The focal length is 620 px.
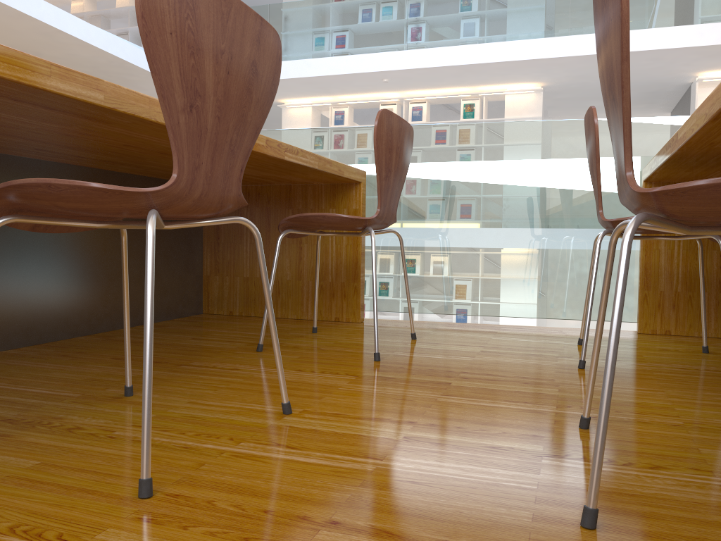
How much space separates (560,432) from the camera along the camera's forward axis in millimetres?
1082

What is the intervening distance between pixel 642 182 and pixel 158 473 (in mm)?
2040

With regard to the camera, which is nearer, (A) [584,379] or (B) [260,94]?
(B) [260,94]

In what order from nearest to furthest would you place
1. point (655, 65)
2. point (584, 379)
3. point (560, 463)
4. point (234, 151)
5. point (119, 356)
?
point (560, 463), point (234, 151), point (584, 379), point (119, 356), point (655, 65)

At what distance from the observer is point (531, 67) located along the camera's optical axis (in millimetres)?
7120

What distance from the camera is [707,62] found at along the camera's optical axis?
22.4 feet

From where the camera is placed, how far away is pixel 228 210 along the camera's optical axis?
107cm

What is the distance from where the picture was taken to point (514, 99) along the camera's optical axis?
8.06 metres

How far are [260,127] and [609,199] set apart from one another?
1688 mm

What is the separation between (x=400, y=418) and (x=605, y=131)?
167 cm

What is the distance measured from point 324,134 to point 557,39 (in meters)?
5.06

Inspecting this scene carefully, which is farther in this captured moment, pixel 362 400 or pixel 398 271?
pixel 398 271

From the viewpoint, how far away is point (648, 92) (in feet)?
27.0

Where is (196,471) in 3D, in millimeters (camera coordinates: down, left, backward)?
(282, 230, -874)

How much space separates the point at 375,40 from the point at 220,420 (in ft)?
23.2

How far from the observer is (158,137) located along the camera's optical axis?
4.69ft

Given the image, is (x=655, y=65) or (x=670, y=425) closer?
(x=670, y=425)

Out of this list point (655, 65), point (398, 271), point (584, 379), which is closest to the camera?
point (584, 379)

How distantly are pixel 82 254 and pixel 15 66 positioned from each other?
3.95ft

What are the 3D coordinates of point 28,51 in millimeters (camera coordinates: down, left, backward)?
(-2518, 3811, -7168)

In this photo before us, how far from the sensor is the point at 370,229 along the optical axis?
1767 mm

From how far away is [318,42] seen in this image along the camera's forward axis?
7735mm

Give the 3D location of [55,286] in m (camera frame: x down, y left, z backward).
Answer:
(0.05, 0.95, -1.94)
